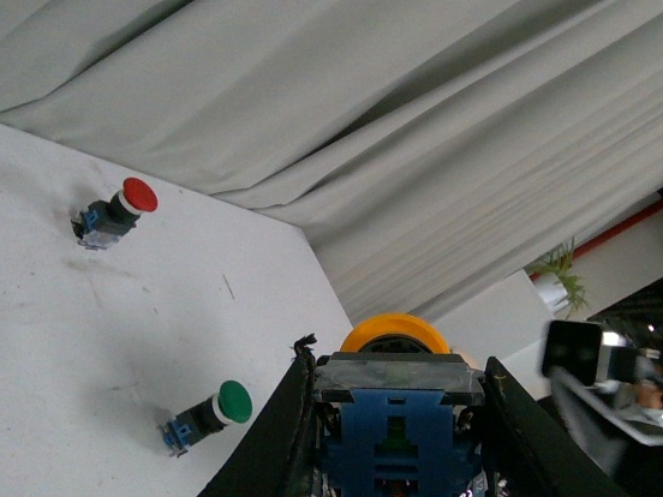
Give me the depth of the point at (491, 257).
Answer: 63.0 in
Give me the depth of the point at (71, 485).
Answer: 12.9 in
Give me the depth of the point at (489, 199).
Answer: 43.4 in
Give me the depth of the point at (366, 162).
Answer: 32.1 in
Give me the depth of the point at (459, 478).
Answer: 3.2 in
Give me the depth of the point at (115, 353).
Answer: 16.7 in
